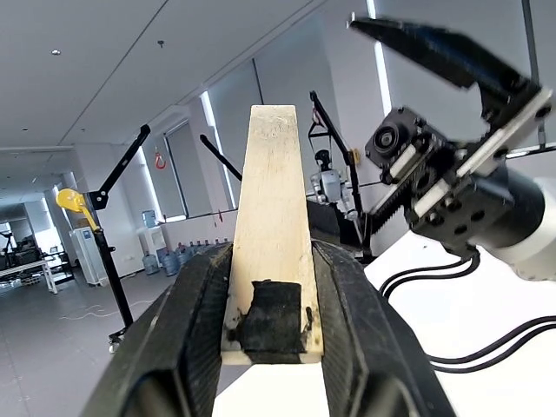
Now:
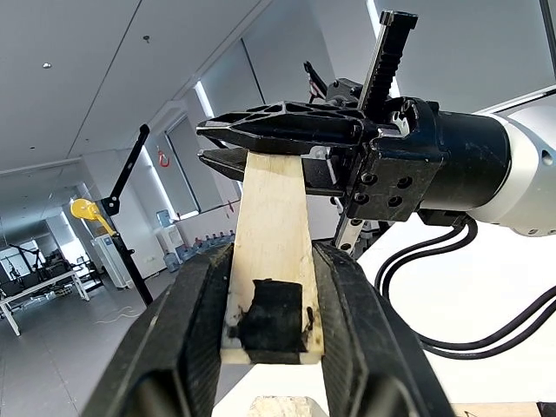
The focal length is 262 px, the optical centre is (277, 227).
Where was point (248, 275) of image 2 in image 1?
moved
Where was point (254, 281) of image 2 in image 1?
moved
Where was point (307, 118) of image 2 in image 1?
moved
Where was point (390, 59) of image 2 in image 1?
moved
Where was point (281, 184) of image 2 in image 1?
moved
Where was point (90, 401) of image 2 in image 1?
on the gripper
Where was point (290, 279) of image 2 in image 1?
moved
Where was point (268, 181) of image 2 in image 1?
moved
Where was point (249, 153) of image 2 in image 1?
moved
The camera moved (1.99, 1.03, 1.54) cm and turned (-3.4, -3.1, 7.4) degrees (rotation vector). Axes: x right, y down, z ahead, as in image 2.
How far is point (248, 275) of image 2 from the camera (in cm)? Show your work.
Match in image 1: it moved, so can't triangulate
Depth ≈ 8.6 cm
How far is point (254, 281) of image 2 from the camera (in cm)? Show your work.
Match in image 1: it moved, so can't triangulate
Depth ≈ 8.5 cm
